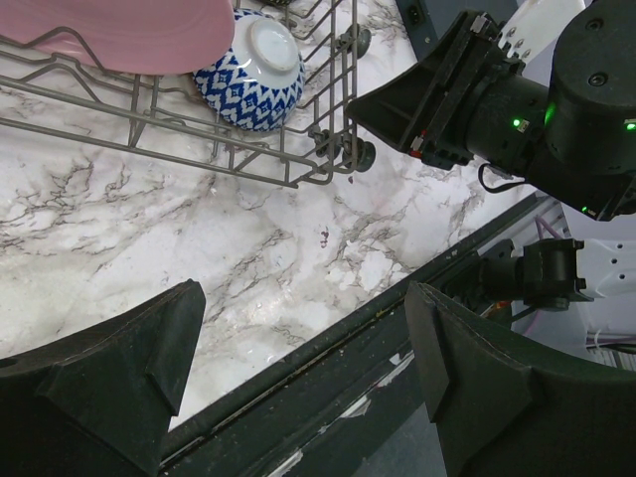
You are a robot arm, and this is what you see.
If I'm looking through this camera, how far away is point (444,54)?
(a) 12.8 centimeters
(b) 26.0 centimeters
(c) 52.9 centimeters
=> b
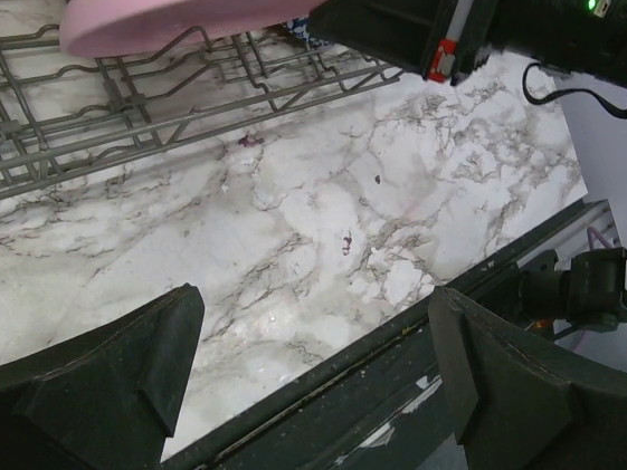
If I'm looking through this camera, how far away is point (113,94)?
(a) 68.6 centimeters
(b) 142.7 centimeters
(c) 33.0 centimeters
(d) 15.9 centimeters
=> c
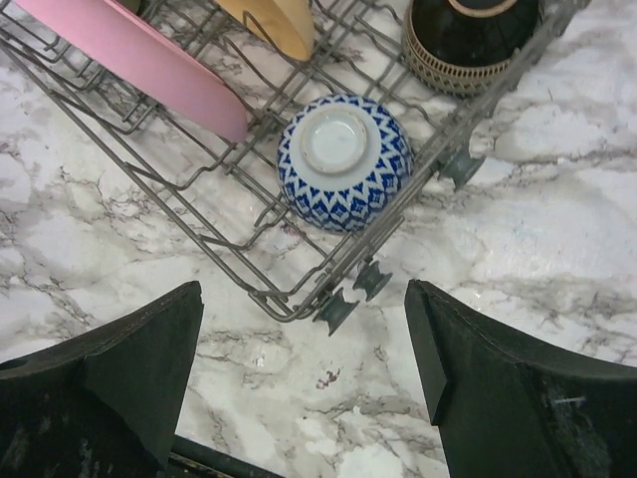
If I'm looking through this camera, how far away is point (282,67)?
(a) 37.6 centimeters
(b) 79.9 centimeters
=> a
